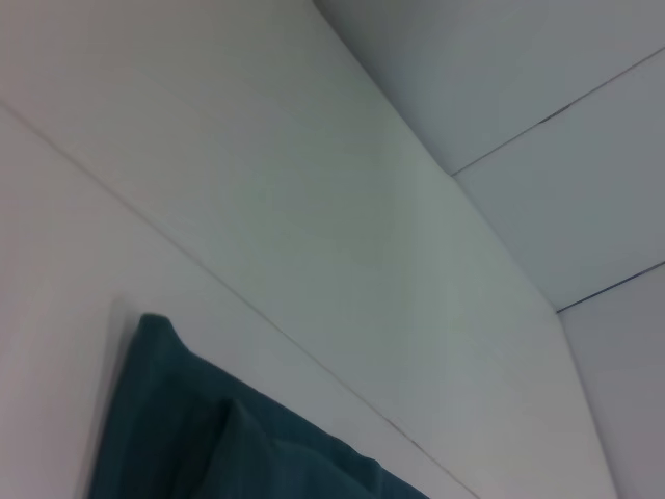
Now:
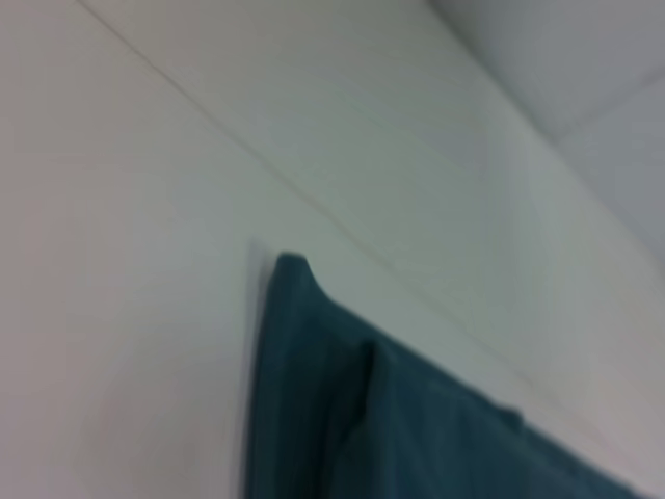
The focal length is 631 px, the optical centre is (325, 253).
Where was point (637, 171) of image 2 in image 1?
[528, 222]
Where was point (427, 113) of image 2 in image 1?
[326, 163]
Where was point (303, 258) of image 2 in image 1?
[167, 320]
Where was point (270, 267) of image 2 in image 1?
[133, 325]
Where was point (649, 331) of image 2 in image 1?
[526, 376]
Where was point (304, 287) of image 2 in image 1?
[167, 346]
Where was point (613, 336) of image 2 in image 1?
[488, 382]
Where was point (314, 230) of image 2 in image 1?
[188, 284]
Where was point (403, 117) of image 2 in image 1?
[300, 167]
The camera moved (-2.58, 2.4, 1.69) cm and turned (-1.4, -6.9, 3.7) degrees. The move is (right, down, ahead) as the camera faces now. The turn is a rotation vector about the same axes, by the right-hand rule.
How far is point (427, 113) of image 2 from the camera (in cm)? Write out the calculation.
In image 1: (326, 163)
Lens distortion: small
Without the rotation = (326, 163) rotated by (1.4, 6.9, -3.7) degrees = (396, 144)
Disparity in x = 396 − 427 = -31 px
Pixels from centre = 396 − 325 = 71 px
Depth = (focal length × move right − pixels from centre × move ahead) / disparity = (631 × (-2.58) − 71 × 1.69) / (-31) = (-1627.98 − 119.99) / (-31) = -1747.97 / (-31) = 56.4 cm
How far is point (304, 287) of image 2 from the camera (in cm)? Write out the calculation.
In image 1: (167, 346)
Lens distortion: small
Without the rotation = (167, 346) rotated by (1.4, 6.9, -3.7) degrees = (252, 336)
Disparity in x = 252 − 304 = -52 px
Pixels from centre = 252 − 325 = -73 px
Depth = (focal length × move right − pixels from centre × move ahead) / disparity = (631 × (-2.58) − (-73) × 1.69) / (-52) = (-1627.98 − (-123.37)) / (-52) = -1504.61 / (-52) = 28.9 cm
